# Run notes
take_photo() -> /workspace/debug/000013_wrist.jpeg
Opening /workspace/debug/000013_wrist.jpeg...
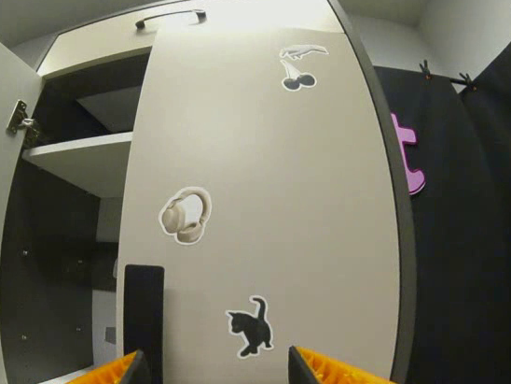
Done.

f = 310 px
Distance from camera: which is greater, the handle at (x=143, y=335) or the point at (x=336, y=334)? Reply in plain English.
Out of the handle at (x=143, y=335) and the point at (x=336, y=334), the one further from the camera is the point at (x=336, y=334).
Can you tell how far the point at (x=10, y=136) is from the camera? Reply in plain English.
The depth of the point at (x=10, y=136) is 31.4 cm.
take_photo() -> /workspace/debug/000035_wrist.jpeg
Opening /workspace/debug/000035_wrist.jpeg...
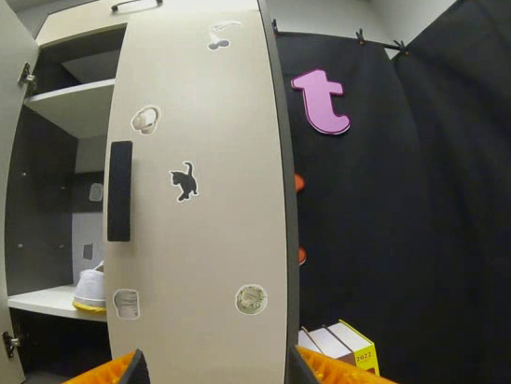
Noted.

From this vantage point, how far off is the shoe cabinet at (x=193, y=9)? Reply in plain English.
The shoe cabinet at (x=193, y=9) sits 46.9 cm from the camera.
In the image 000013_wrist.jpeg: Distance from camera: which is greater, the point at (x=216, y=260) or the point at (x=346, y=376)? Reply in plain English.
When the point at (x=216, y=260) and the point at (x=346, y=376) are compared by camera distance, the farther is the point at (x=216, y=260).
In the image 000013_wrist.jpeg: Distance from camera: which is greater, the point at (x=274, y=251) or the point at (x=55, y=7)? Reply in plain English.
For the point at (x=274, y=251) versus the point at (x=55, y=7), the deeper object is the point at (x=55, y=7).
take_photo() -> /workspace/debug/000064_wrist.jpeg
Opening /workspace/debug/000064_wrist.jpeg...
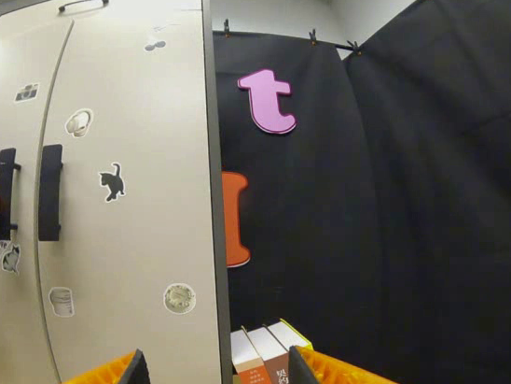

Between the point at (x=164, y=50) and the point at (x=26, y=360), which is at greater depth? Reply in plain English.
Between the point at (x=26, y=360) and the point at (x=164, y=50), the one that lies farther from the camera is the point at (x=164, y=50).
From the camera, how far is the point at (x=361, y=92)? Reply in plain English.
The distance from the camera to the point at (x=361, y=92) is 103.2 cm.
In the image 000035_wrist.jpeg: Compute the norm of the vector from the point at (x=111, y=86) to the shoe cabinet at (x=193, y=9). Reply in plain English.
The distance of the point at (x=111, y=86) from the shoe cabinet at (x=193, y=9) is about 23.5 cm.
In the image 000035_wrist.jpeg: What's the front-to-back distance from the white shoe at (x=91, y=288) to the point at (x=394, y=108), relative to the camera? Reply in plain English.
Along the optical axis, the point at (x=394, y=108) is offset behind the white shoe at (x=91, y=288) by 54.9 cm.
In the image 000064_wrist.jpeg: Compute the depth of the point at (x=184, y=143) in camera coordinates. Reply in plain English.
The point at (x=184, y=143) lies at roughly 39.6 cm from the camera.
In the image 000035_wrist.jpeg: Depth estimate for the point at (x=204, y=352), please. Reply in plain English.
The point at (x=204, y=352) appears at a camera distance of 34.2 cm.
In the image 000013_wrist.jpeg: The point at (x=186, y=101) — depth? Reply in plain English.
Relative to the camera, the point at (x=186, y=101) sits at a depth of 29.9 cm.
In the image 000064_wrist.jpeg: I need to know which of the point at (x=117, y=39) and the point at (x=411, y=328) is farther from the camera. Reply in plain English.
Of the two, the point at (x=117, y=39) and the point at (x=411, y=328), the farther is the point at (x=411, y=328).
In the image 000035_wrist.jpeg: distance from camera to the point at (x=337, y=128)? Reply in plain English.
The point at (x=337, y=128) lies at roughly 91.5 cm from the camera.
